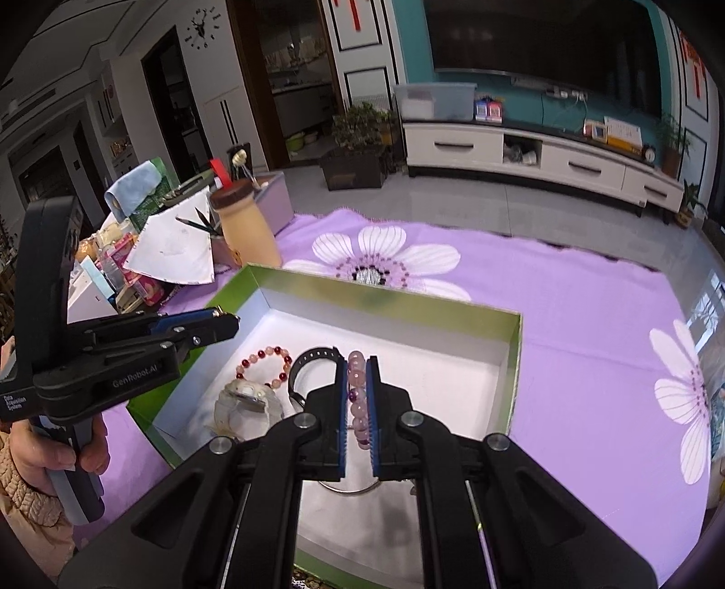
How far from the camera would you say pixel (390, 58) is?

Pixel (390, 58) sits about 4.5 ft away.

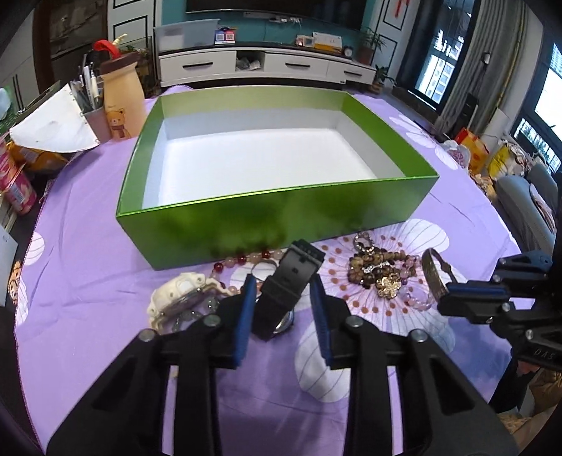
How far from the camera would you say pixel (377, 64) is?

Pixel (377, 64) sits about 6.1 ft away.

